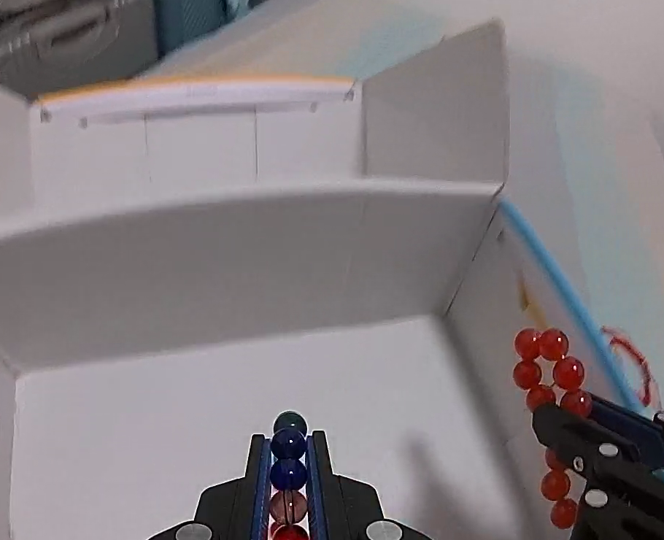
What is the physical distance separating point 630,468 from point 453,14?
47.88 inches

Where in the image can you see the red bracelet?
(556, 368)

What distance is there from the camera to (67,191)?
1.235 ft

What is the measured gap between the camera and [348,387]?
11.26 inches

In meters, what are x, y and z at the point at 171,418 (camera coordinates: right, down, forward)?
(-0.098, 0.089, 0.250)

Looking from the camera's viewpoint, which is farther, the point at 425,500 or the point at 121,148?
the point at 121,148

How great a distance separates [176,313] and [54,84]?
1.838 feet

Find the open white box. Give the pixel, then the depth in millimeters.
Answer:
(217,274), 248 millimeters

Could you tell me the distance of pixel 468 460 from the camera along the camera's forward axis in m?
0.260

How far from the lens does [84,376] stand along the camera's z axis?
25.7 cm

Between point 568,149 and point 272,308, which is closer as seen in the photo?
point 272,308

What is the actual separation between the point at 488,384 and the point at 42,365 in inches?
12.08

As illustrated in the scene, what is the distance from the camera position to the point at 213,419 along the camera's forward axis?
0.254m

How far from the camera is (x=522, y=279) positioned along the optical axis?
253mm

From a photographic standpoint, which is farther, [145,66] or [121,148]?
[145,66]

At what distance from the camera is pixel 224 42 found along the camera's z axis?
75.7 cm

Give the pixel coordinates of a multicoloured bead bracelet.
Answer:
(290, 474)

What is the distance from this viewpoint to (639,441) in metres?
0.128

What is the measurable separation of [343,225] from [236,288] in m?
0.073

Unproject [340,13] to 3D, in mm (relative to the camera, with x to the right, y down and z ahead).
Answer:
(35, -624, 961)
